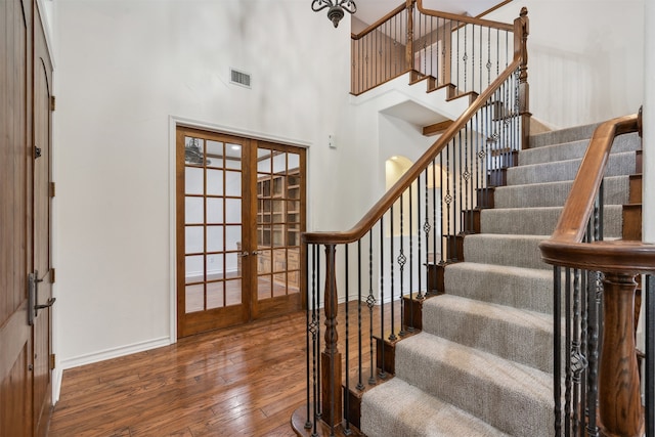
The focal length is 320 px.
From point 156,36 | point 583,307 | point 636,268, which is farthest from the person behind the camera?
point 156,36

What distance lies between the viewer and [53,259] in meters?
2.28

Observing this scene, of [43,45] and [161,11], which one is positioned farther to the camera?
[161,11]

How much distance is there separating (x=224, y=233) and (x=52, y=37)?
81.7 inches

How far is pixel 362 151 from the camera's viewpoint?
15.1 feet

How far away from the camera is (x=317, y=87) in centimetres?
418

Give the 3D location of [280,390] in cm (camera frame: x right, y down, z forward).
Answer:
(-33, 122, 225)

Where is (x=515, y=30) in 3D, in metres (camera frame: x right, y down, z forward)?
(1.91, -1.92, 3.23)

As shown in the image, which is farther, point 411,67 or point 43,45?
point 411,67

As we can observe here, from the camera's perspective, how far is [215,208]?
11.3 feet

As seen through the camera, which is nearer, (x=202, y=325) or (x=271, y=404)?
(x=271, y=404)

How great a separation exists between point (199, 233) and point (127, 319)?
100cm

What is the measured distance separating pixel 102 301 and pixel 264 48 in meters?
3.11

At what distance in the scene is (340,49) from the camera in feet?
14.6

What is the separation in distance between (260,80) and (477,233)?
2.85m

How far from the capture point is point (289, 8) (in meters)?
3.93

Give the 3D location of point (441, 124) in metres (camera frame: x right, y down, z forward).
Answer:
(1.73, -1.42, 4.81)

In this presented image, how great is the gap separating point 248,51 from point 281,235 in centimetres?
216

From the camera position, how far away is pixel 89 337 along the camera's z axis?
8.87 feet

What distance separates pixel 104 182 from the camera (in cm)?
278

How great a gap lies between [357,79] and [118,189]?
4016mm

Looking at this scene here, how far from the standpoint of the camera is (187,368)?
2568mm

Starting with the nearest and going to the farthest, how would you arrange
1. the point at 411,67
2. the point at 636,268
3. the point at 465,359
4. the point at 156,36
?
the point at 636,268 < the point at 465,359 < the point at 156,36 < the point at 411,67
